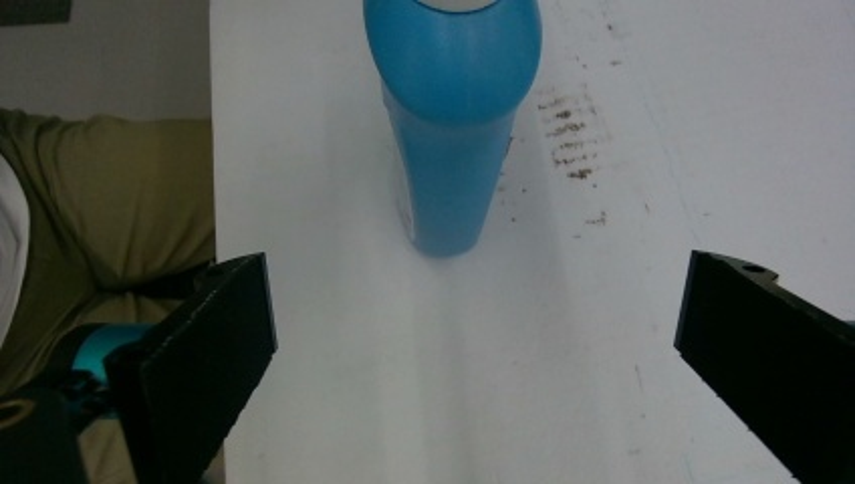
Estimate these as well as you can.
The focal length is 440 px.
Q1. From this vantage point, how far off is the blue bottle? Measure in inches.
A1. around 4.5 inches

